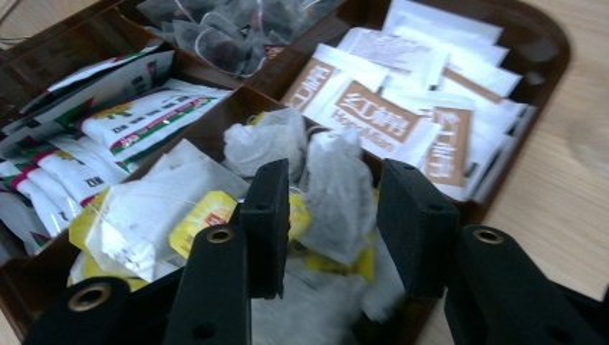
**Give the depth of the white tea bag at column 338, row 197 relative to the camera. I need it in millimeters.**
Approx. 119 mm.

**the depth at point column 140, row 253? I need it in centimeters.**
Approx. 11.7 cm.

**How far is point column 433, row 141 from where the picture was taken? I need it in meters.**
Approx. 0.161 m.

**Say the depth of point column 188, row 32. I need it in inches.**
Approx. 7.9 in.

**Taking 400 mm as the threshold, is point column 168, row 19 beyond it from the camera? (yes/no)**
No.

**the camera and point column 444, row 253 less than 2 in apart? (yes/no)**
No.

